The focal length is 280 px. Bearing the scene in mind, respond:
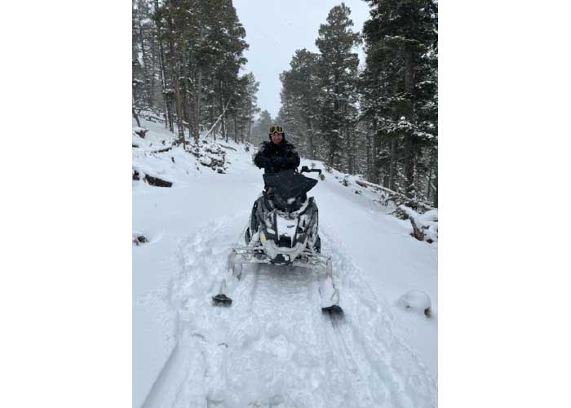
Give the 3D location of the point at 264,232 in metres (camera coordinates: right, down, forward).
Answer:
(-0.27, 0.37, 3.63)

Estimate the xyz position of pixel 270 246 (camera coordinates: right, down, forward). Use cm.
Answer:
(-19, 53, 350)

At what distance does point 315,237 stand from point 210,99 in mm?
26228

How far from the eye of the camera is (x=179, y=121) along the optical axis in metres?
15.1

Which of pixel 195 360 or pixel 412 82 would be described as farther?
pixel 412 82

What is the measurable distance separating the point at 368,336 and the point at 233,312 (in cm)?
136

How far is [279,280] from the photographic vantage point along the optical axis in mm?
3707

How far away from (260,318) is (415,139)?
8060mm

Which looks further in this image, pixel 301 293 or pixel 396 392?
pixel 301 293

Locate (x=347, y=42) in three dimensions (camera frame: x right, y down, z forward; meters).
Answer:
(4.42, -11.56, 19.75)

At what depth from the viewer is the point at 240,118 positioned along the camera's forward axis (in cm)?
3850

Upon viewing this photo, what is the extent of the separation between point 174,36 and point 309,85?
44.6 ft

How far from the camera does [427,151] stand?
1028 cm

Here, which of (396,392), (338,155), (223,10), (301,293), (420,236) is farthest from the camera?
(338,155)

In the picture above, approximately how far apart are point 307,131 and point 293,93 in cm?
444

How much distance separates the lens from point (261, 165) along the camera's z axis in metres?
4.84

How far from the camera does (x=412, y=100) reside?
337 inches

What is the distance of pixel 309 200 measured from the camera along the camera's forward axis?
13.4ft

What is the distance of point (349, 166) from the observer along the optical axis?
24.6 metres

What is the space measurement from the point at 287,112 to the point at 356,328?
37.2m

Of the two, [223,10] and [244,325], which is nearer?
[244,325]

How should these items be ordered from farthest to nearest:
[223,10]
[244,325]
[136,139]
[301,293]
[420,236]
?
[223,10] > [136,139] > [420,236] > [301,293] > [244,325]

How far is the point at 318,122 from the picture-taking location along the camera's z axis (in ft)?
74.9
